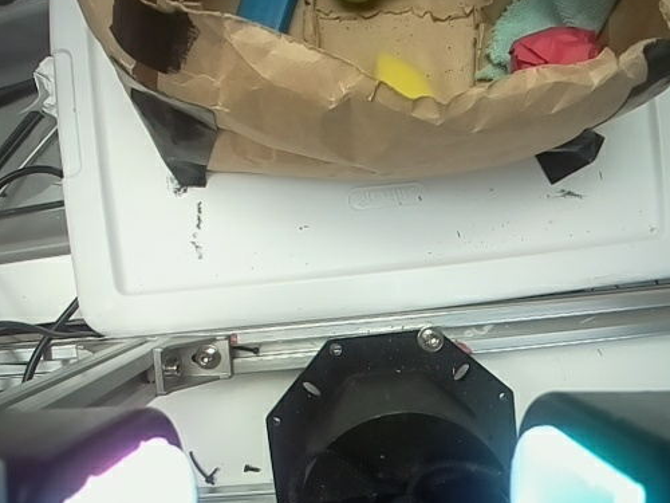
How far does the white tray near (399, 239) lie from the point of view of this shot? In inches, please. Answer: 11.0in
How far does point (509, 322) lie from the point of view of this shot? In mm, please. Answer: 275mm
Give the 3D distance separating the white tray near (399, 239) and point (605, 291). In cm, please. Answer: 13.7cm
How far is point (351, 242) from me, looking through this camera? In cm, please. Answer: 27.9cm
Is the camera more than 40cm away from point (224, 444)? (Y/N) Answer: N
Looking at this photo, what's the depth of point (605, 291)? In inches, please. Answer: 10.8in
